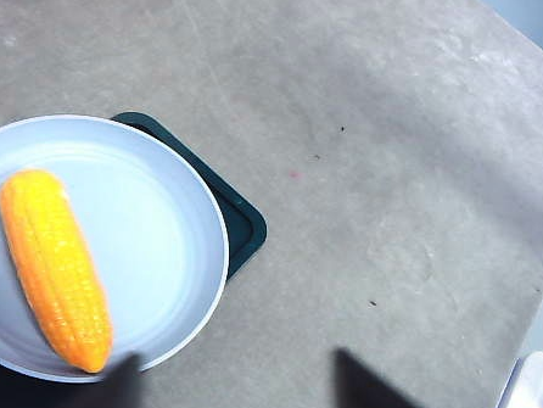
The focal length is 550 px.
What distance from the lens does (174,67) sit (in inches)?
20.61

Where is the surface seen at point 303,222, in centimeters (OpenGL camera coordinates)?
(2.8, -1.6, -48.1)

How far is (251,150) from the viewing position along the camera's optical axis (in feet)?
1.65

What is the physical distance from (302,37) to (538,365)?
399 mm

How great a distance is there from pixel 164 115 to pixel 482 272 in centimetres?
32.7

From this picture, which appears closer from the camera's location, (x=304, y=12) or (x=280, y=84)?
(x=280, y=84)

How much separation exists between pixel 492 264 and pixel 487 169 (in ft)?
0.40

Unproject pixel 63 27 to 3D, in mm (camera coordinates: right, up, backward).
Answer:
(-187, 159, -500)

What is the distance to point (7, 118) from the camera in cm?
42.9

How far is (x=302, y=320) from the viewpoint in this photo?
1.405 ft

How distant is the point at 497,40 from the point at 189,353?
24.08 inches

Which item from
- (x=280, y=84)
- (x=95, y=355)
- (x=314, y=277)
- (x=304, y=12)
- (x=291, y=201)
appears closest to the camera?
(x=95, y=355)

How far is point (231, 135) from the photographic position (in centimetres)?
50.4

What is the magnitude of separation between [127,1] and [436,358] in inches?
17.16

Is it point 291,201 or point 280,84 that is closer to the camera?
point 291,201

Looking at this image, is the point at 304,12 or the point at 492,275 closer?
the point at 492,275

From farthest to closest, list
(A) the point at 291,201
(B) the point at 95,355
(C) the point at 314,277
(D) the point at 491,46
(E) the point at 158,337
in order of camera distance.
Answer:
(D) the point at 491,46 > (A) the point at 291,201 > (C) the point at 314,277 > (E) the point at 158,337 > (B) the point at 95,355

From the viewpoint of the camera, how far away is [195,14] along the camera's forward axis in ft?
1.89

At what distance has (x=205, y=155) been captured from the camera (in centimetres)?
48.2

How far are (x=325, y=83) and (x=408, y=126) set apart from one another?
0.10 m

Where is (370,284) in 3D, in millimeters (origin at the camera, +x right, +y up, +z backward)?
(84, -68, -472)

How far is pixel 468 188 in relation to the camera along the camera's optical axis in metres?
0.58

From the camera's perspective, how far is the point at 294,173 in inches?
19.99
